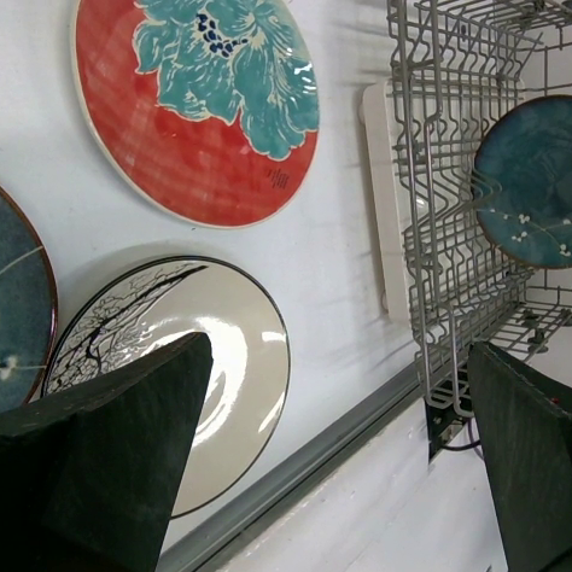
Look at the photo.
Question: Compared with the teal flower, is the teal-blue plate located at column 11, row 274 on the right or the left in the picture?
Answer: Left.

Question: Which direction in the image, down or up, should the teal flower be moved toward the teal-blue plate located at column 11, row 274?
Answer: Down.

